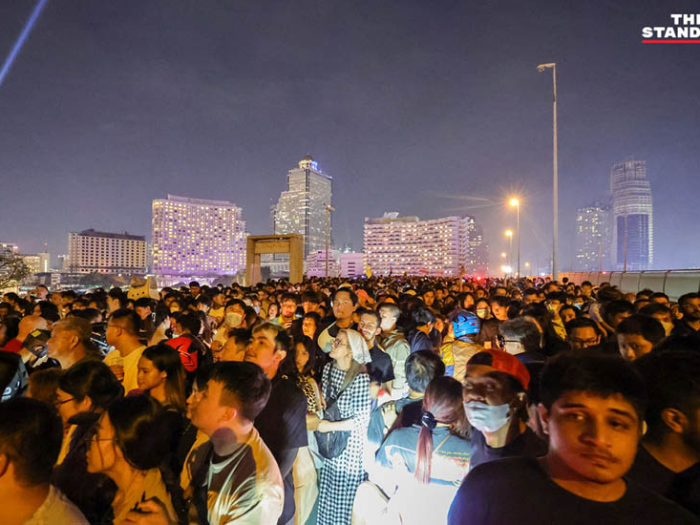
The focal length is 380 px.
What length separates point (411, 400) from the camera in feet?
10.8

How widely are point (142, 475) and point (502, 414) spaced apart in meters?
2.09

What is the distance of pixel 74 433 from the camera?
2475 mm

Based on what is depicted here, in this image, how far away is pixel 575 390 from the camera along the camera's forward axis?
1.52 m

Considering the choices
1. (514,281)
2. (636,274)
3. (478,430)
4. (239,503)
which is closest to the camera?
(239,503)

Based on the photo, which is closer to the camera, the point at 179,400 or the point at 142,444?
the point at 142,444

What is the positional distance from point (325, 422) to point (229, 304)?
4333mm

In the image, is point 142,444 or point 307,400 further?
point 307,400

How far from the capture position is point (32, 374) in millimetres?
2923

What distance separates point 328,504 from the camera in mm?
3526

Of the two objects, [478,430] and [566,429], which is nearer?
[566,429]

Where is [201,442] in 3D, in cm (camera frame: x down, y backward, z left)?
(120, -250, 99)

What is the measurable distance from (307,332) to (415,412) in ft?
10.6

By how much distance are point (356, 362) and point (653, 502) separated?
2561 mm

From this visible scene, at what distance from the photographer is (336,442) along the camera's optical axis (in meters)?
3.53

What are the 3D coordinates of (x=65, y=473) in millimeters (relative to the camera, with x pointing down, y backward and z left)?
(1251, -2223, 1680)

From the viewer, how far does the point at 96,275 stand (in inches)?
2050

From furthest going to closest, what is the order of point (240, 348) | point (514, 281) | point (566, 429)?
point (514, 281) → point (240, 348) → point (566, 429)

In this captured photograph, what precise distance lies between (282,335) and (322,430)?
37.3 inches

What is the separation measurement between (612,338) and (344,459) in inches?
170

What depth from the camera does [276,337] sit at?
3.63 m

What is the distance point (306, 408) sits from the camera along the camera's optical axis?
10.5ft

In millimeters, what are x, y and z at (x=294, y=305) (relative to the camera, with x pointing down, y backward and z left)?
(925, -7957, 1166)
